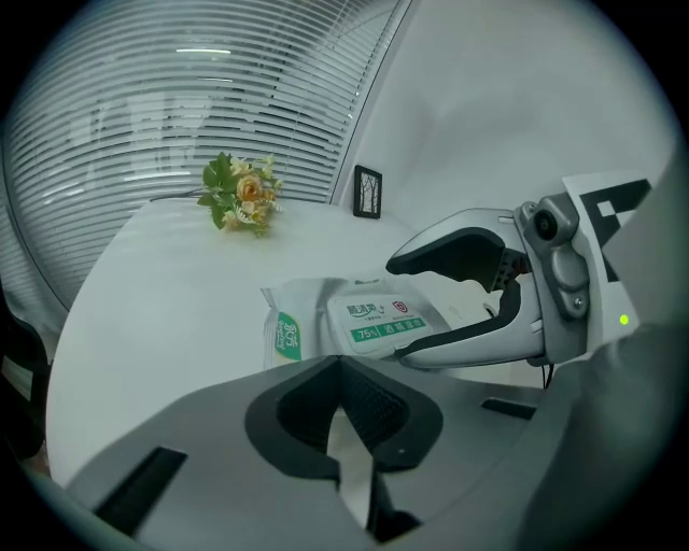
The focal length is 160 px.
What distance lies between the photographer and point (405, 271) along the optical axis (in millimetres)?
142

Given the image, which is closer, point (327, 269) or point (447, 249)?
point (447, 249)

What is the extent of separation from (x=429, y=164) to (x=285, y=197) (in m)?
0.54

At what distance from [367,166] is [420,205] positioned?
0.26 m

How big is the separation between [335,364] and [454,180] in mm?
646

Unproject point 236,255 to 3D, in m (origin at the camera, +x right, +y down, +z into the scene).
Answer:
(-0.150, -0.028, 0.200)

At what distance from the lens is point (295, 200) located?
456 millimetres

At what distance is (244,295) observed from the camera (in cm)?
16.1

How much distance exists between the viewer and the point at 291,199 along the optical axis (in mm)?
451

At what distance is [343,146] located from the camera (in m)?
0.43

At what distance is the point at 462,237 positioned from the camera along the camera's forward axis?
103 millimetres

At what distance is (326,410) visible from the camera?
0.08 m

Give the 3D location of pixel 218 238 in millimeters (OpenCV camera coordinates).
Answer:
(-197, -58, 212)

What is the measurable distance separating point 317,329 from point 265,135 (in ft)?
1.58

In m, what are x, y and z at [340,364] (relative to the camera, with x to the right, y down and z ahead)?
(-0.003, 0.060, 0.101)

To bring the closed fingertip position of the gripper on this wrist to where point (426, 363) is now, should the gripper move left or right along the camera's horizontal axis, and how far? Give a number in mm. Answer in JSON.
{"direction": "right", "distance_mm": 45}

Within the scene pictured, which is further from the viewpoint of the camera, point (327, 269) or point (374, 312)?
point (327, 269)

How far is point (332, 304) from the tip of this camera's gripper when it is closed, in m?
0.04

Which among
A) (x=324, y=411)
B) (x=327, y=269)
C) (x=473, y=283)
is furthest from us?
(x=473, y=283)

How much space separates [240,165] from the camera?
0.737 ft

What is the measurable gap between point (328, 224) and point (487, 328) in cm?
36.1

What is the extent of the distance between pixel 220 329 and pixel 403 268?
175 millimetres

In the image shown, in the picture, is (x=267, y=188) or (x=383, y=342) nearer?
(x=383, y=342)

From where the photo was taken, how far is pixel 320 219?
386mm

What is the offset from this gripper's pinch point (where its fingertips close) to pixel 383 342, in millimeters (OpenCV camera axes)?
(21, -3, 5)

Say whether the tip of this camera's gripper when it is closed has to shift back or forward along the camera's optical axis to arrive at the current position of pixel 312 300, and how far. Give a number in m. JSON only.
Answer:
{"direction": "forward", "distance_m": 0.023}

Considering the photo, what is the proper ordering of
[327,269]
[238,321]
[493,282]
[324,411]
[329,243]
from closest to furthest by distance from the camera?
[324,411], [493,282], [238,321], [327,269], [329,243]
